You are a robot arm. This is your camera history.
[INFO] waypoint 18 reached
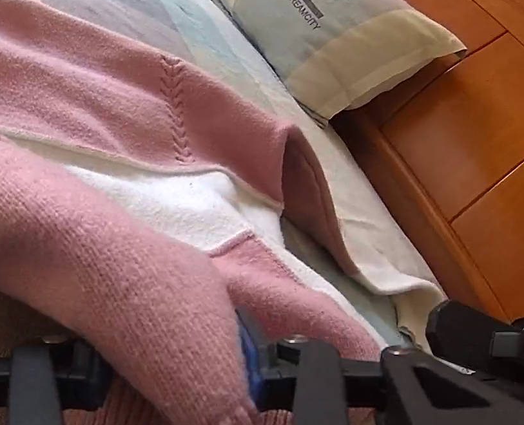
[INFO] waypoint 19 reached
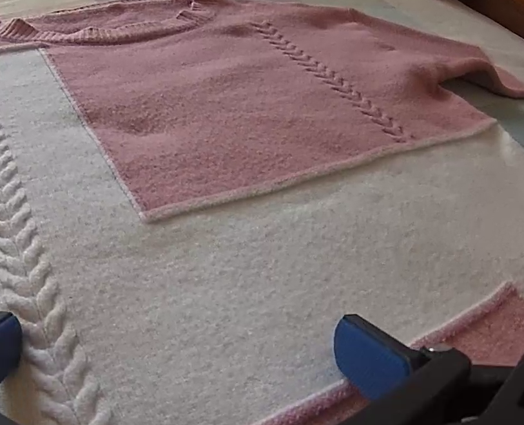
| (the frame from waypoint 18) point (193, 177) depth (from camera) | 0.358 m |
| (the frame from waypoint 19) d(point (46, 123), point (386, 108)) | 0.219 m |
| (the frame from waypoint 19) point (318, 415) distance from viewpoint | 0.141 m |
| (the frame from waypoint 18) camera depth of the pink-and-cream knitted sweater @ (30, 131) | 0.258 m |
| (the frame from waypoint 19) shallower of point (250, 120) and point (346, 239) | Point (346, 239) |
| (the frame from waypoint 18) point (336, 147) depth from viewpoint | 0.908 m |
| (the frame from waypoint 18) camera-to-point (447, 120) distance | 0.951 m |
